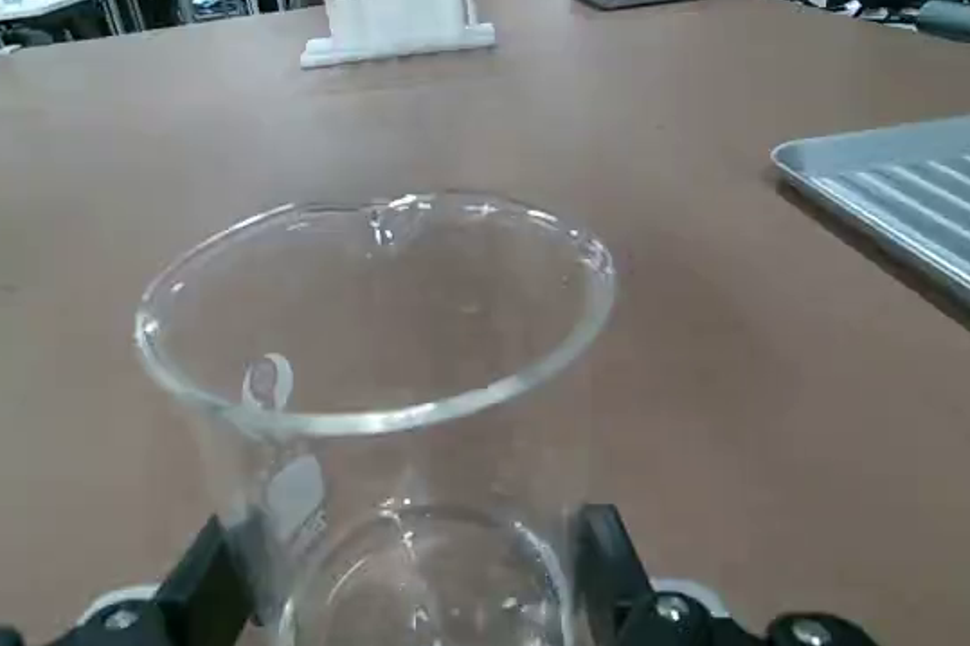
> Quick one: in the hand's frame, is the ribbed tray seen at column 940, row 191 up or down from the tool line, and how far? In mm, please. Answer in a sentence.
In the gripper's own frame, the vertical correction needed to align with the ribbed tray seen at column 940, row 191 is 74 mm up.
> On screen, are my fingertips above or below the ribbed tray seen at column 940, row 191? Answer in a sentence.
The fingertips appear below the ribbed tray seen at column 940, row 191 in the picture.
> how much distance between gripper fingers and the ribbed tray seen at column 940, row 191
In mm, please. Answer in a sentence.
The gap between the jaw tips and the ribbed tray is about 314 mm.
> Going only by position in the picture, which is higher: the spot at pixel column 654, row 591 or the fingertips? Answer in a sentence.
In the picture, the fingertips appear higher than the spot at pixel column 654, row 591.
